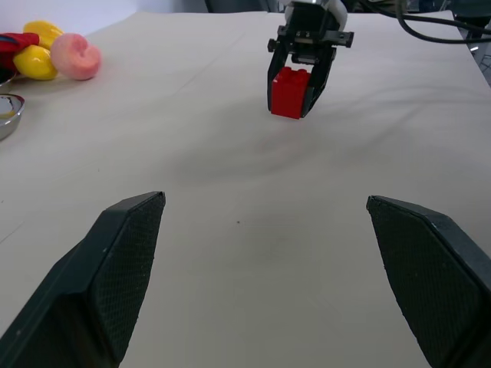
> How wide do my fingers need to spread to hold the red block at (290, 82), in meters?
0.034 meters.
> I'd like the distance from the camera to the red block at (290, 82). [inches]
11.9 inches.
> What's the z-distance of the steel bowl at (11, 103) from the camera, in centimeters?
43.3 centimeters.
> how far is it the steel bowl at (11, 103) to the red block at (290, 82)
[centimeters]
40.6 centimeters.
